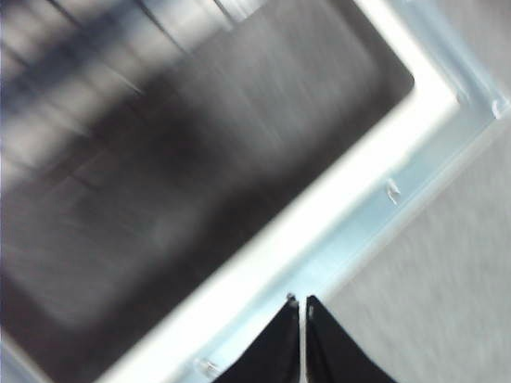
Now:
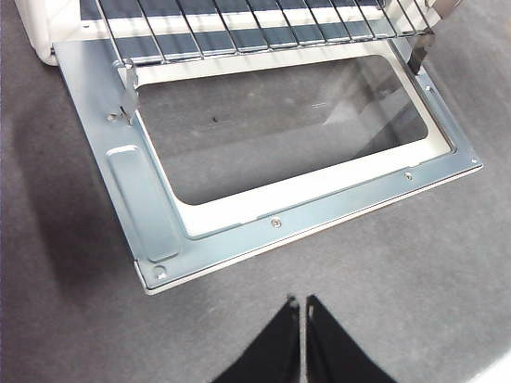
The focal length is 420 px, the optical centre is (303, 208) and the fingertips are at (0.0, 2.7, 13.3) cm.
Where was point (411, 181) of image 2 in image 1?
[398, 198]
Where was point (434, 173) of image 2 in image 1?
[432, 162]
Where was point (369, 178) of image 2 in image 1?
[331, 227]
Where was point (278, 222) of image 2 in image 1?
[212, 365]
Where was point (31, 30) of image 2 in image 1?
out of view
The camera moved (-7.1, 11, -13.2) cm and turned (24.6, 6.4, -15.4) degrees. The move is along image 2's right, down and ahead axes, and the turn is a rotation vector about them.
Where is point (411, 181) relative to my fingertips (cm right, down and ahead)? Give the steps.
In image 1: (398, 198)
Lens distortion: small
Without the rotation = (398, 198) rotated by (-24.6, -6.4, 15.4) degrees = (330, 407)
Disparity in y = 407 − 181 = 226 px
Pixels from centre = 407 − 208 = 199 px
Depth = (focal length × move down − pixels from centre × move ahead) / disparity = (420 × 11 − 199 × (-13.2)) / 226 = (4620 − (-2626.8)) / 226 = 7246.8 / 226 = 32.1 cm
Right of the camera = (x − centre x) × depth / focal length = (411 − 303) × 32.1 / 420 = 8.3 cm
Down from the camera = (y − centre y) × depth / focal length = (181 − 208) × 32.1 / 420 = -2.1 cm
From the fingertips = (right, down, depth) − fingertips = (8.3, -2.1, 32.1) − (0.0, 2.7, 13.3) = (8.3, -4.8, 18.8) cm
Is that point where the fingertips would close? no
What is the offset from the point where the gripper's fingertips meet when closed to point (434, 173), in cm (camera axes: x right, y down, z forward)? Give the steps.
In image 1: (432, 162)
Lens distortion: small
Without the rotation = (432, 162) rotated by (-24.6, -6.4, 15.4) degrees = (371, 376)
Disparity in y = 376 − 173 = 203 px
Pixels from centre = 376 − 208 = 168 px
Depth = (focal length × move down − pixels from centre × move ahead) / disparity = (420 × 11 − 168 × (-13.2)) / 203 = (4620 − (-2217.6)) / 203 = 6837.6 / 203 = 33.7 cm
Right of the camera = (x − centre x) × depth / focal length = (434 − 303) × 33.7 / 420 = 10.5 cm
Down from the camera = (y − centre y) × depth / focal length = (173 − 208) × 33.7 / 420 = -2.8 cm
From the fingertips = (right, down, depth) − fingertips = (10.5, -2.8, 33.7) − (0.0, 2.7, 13.3) = (10.5, -5.5, 20.4) cm
Is that point where the fingertips would close? no
